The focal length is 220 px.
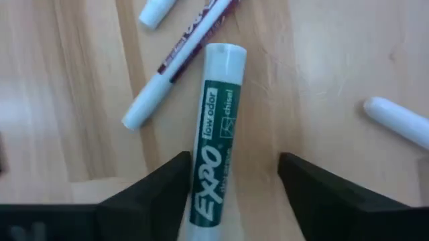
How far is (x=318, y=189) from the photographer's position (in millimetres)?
73

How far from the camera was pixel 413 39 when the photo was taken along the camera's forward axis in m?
0.09

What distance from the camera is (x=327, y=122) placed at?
9.8cm

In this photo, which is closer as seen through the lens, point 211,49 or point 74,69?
point 211,49

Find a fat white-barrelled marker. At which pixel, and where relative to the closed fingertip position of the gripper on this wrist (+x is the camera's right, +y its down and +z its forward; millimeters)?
(214, 141), offset (-11, -11, -29)

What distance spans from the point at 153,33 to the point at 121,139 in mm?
51

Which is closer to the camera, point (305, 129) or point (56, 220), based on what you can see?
point (56, 220)

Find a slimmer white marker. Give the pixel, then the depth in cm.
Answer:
[178, 63], 9.2 cm

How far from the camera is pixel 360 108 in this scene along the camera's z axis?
97mm

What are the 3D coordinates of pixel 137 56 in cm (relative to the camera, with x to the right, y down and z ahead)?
(-3.5, -2.9, 9.9)

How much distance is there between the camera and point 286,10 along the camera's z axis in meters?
0.10

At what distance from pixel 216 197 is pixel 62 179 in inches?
3.10

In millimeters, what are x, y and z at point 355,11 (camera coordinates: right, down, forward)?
(61, -48, 93)

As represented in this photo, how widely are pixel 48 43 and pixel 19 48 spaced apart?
0.01 m

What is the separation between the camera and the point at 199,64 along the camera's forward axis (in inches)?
3.86

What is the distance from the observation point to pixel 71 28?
99 millimetres

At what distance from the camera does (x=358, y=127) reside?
9.7cm

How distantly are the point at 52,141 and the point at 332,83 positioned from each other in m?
0.13
